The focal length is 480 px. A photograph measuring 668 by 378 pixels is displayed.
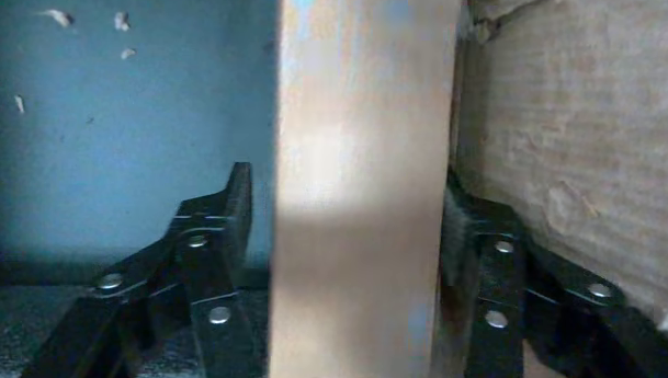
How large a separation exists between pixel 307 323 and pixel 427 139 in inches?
2.29

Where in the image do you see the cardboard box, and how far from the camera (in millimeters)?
(362,151), 124 millimeters

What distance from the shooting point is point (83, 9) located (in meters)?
0.251

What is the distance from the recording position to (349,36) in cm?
11.9

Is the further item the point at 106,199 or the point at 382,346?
the point at 106,199

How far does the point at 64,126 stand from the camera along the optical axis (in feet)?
0.881

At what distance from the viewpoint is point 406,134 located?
124 millimetres

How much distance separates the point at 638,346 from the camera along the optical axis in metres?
0.088

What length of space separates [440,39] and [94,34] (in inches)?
8.45

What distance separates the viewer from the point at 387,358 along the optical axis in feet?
0.435

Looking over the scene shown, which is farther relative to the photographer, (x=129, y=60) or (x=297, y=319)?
(x=129, y=60)

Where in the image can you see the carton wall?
(613, 98)

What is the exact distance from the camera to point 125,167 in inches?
10.98

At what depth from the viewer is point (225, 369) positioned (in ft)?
0.256

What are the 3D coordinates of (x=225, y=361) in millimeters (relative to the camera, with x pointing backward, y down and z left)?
(-79, 28, 18)

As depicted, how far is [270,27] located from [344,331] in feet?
0.627

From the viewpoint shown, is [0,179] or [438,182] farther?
[0,179]

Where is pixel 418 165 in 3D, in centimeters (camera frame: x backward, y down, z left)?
(-12.6, -0.6, -2.2)

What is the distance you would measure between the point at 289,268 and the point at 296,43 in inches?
2.29
